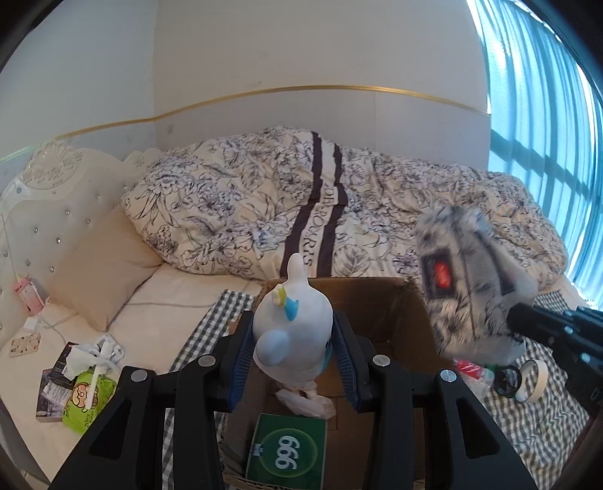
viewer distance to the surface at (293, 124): 1.068m.
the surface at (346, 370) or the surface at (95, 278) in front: The surface at (346, 370).
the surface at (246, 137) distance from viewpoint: 0.819m.
